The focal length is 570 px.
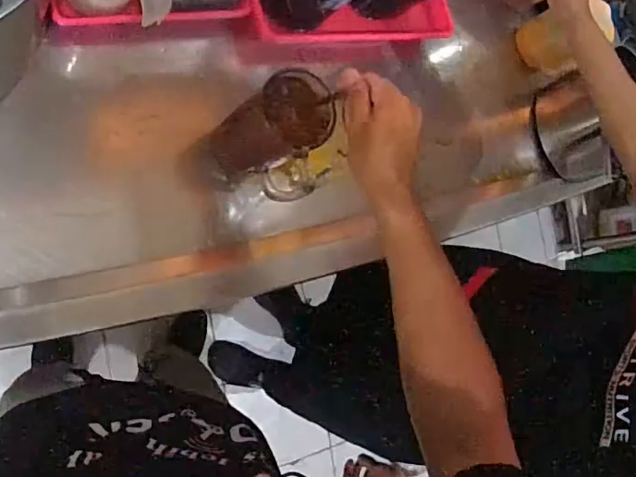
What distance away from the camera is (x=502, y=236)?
2118 millimetres

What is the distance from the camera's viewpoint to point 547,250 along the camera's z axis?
2.278 m

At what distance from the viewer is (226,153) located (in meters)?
0.667

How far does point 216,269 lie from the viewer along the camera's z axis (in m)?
0.727

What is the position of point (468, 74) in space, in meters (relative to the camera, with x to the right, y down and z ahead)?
(0.270, -0.265, 0.925)

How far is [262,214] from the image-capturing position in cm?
71.6

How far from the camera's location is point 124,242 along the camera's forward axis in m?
0.652

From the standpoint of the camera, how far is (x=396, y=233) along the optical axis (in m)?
0.501

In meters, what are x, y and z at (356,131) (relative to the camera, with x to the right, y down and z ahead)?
(0.037, -0.096, 0.520)

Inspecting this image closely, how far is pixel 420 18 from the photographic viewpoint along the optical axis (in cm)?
86.5

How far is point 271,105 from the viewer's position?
55.9cm

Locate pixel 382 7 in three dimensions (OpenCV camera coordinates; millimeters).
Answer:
(118, -347, 830)
